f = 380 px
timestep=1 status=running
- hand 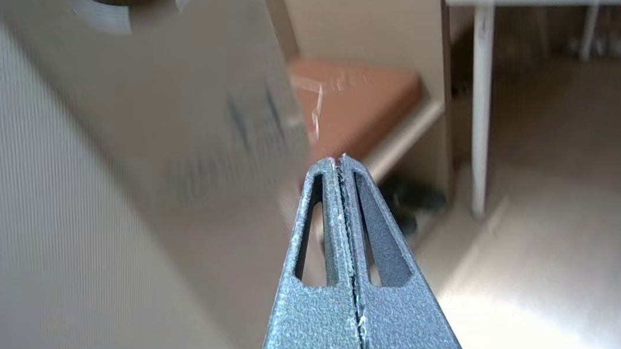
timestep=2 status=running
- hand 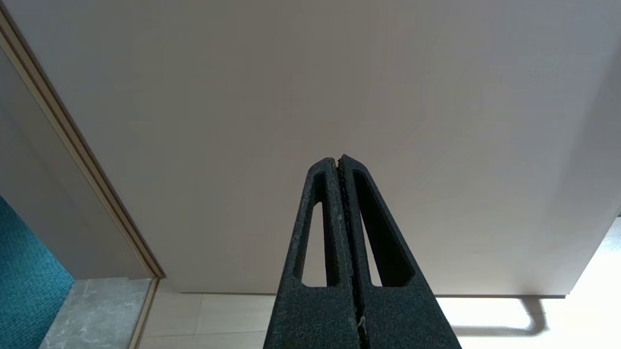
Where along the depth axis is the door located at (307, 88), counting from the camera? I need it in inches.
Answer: 22.4 in.
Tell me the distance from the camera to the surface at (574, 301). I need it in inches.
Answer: 33.2 in.
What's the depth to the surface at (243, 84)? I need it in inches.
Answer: 22.5 in.
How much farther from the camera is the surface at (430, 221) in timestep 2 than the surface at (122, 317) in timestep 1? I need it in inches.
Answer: 18.7 in.
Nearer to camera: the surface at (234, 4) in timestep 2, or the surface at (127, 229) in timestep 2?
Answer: The surface at (234, 4) in timestep 2.
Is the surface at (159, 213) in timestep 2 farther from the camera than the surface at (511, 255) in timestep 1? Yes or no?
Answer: No.
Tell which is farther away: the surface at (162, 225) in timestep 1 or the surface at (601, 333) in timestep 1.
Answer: The surface at (601, 333) in timestep 1.
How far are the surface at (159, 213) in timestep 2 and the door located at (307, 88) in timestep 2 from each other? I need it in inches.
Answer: 16.5 in.
